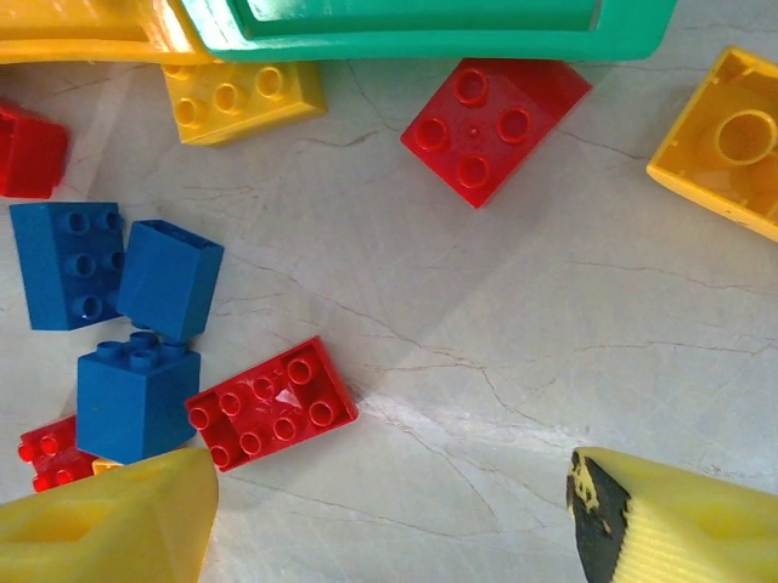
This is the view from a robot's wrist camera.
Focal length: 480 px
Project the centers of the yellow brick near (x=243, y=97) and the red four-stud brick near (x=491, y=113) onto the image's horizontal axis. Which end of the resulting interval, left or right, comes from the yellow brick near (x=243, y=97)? Left
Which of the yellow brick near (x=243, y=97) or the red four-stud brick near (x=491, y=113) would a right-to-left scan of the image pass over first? The red four-stud brick
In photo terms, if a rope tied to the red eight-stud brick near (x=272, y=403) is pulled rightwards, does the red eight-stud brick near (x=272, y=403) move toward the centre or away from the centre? Toward the centre
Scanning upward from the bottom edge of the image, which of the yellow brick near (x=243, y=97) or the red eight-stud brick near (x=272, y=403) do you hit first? The red eight-stud brick
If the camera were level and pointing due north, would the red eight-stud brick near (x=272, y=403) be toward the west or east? West
